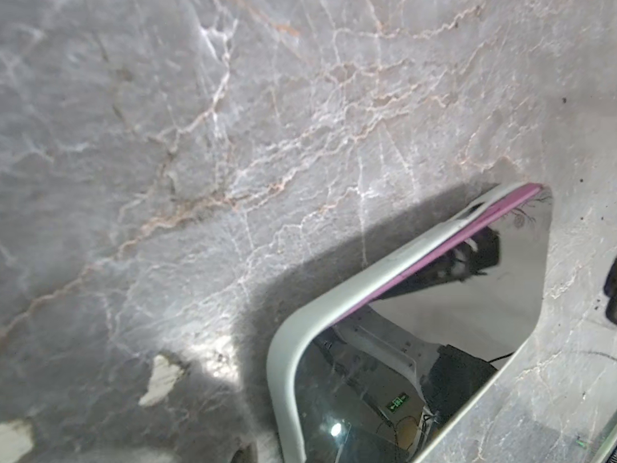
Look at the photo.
| depth reading for the point at [134, 437] | 3 in |
| the point at [285, 250] camera distance | 4 in |
| depth of the point at [512, 5] | 7 in |
